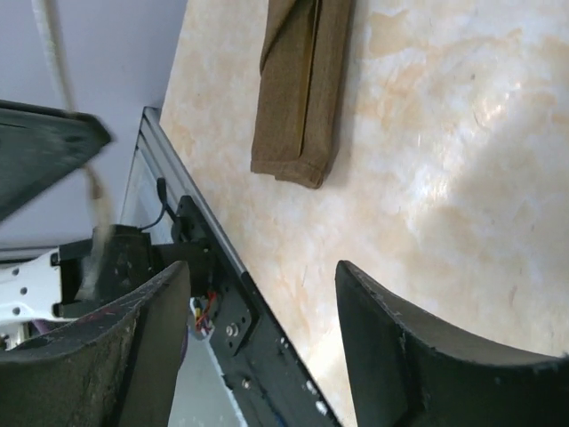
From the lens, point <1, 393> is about 5 cm away.
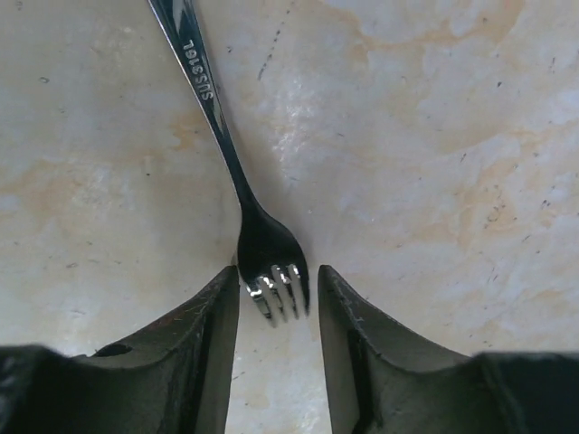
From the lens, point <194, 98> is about 12 cm away.
